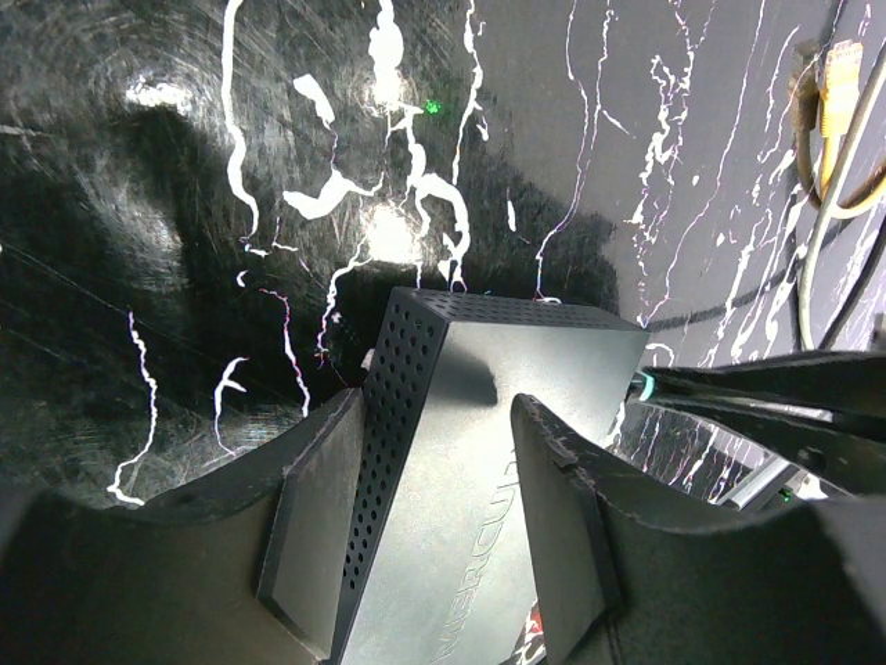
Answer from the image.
What lateral offset do the fingertips have to make up to be aligned with the yellow plug at [838, 93] (cm)? Leave out the unit. Count right as positive.
Answer: 18.2
how far ahead of the gripper tips is the yellow plug at [838, 93] along its axis
I need it in cm. Leave out the unit.
Answer: 16.4
